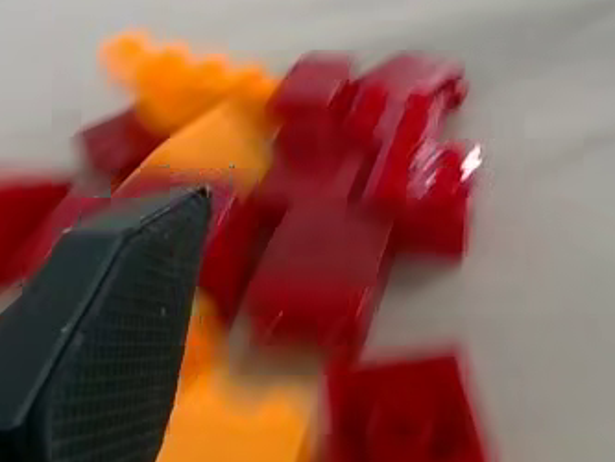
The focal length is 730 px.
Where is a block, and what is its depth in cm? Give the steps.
Location: (403, 440)
Endpoints: (327, 457), (473, 414)
Apparent size = sqrt((473 - 327)^2 + (457 - 414)^2) = 152 px
Physical size: about 2.8 cm
Depth = focal length * physical size / apparent size = 730 * 2.8 / 152 = 13.4 cm
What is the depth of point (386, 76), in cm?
25.2
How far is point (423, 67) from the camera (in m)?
0.257
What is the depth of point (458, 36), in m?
0.331
